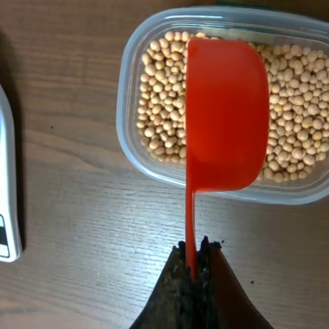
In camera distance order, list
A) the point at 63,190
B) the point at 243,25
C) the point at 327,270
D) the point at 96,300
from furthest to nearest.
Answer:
the point at 96,300, the point at 63,190, the point at 327,270, the point at 243,25

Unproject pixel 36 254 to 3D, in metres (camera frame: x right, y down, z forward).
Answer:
(-0.143, 0.101, 0.344)

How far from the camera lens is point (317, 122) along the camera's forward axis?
196mm

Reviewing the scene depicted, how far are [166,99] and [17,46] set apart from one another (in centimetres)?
17.6

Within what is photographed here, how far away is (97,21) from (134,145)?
13.3 centimetres

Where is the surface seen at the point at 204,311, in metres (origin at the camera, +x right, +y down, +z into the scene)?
(0.008, 0.031, 0.062)

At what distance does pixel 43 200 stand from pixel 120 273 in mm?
113

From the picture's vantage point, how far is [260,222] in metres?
0.27

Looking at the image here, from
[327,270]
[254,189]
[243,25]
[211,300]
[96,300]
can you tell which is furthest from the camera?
[96,300]

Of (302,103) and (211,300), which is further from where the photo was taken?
(302,103)

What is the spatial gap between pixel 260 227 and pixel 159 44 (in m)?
0.18

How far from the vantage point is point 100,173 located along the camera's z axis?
0.30 m

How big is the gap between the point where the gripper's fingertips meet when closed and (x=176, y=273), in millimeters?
16

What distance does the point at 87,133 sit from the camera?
0.969 ft

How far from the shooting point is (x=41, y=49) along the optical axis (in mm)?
288

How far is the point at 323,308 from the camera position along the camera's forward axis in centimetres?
27.5

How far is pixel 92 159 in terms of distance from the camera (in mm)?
300

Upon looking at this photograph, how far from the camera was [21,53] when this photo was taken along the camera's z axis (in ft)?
0.96

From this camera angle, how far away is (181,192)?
0.937 ft

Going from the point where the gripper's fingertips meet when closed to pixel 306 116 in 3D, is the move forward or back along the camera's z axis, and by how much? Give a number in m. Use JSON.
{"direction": "forward", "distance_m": 0.105}

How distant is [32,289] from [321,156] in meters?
0.34

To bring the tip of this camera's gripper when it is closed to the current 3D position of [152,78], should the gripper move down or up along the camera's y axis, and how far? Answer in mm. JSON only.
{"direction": "up", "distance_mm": 95}

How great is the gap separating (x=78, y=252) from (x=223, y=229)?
6.31 inches

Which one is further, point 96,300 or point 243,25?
point 96,300

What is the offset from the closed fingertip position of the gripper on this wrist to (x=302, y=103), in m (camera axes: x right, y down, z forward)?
(0.089, -0.077, 0.104)

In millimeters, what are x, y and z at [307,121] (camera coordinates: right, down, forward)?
(100, -30, 199)
